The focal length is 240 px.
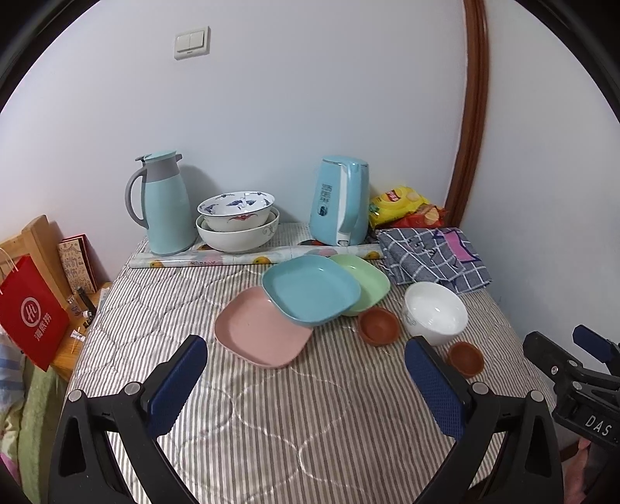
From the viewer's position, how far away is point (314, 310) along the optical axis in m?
0.366

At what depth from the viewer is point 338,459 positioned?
219mm

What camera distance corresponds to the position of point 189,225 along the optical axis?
1.734 ft

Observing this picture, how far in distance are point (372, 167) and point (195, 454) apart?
73.7 cm

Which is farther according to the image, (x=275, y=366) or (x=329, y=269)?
(x=329, y=269)

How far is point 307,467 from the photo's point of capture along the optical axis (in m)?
0.210

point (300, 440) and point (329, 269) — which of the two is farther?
point (329, 269)

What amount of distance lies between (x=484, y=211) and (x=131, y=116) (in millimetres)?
1060

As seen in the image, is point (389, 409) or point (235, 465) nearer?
point (235, 465)

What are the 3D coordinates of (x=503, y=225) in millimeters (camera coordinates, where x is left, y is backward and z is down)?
(-567, -505, -126)

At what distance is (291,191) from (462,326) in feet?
1.717

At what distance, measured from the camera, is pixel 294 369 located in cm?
32.2

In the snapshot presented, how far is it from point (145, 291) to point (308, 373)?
0.366 metres

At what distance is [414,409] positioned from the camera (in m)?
0.269

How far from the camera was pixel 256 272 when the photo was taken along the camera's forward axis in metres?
0.485

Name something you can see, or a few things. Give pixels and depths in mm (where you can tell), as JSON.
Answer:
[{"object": "red bag", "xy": [31, 310]}, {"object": "rolled sheet", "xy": [248, 260], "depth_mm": 494}, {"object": "blue plate", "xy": [314, 291], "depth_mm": 400}, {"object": "folded checked cloth", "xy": [434, 256], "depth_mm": 497}, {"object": "teal thermos jug", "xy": [165, 204], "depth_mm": 449}, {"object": "pink plate", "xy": [260, 330], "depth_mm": 369}]

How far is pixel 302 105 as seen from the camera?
493 mm

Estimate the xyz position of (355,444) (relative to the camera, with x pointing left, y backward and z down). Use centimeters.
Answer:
(-6.1, -23.4, 21.8)
